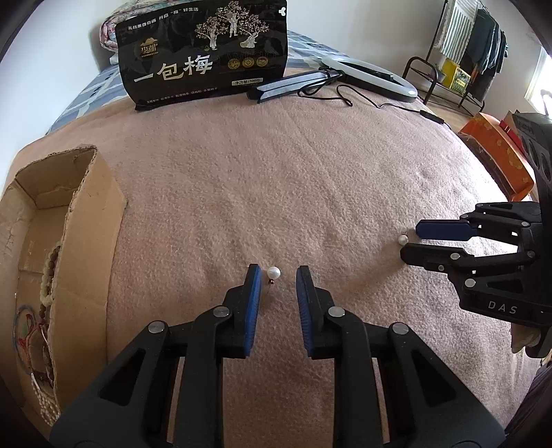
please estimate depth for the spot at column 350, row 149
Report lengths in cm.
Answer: Approximately 21.9 cm.
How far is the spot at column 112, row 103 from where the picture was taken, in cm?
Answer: I'd say 25.3 cm.
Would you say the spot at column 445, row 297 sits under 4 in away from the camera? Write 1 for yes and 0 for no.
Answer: 0
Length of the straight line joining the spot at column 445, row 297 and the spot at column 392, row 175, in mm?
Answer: roughly 136 mm
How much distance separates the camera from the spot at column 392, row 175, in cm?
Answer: Its depth is about 20.3 cm.
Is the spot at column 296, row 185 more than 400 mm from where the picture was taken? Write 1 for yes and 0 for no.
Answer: 0
